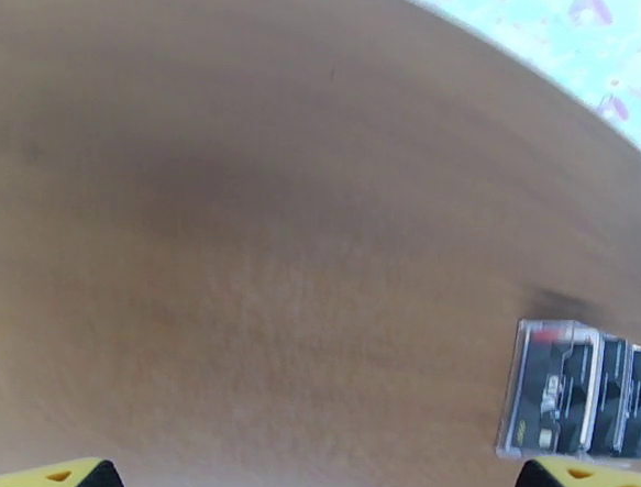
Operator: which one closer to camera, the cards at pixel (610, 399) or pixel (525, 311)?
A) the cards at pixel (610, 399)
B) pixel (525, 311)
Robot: A
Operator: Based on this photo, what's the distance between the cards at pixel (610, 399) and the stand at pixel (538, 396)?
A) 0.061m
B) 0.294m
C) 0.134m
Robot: A
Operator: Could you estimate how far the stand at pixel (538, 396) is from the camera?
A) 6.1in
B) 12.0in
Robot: B
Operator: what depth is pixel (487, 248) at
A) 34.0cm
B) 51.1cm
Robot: A
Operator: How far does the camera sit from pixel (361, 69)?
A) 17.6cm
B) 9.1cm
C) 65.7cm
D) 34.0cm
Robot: D
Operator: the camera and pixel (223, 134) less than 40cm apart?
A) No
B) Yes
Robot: B
